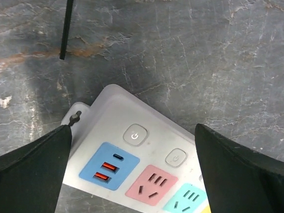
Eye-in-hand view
the strip at <120, 111> lateral displacement ... left: 0.8 cm
range to the strip at <120, 111> ... 14.0 cm
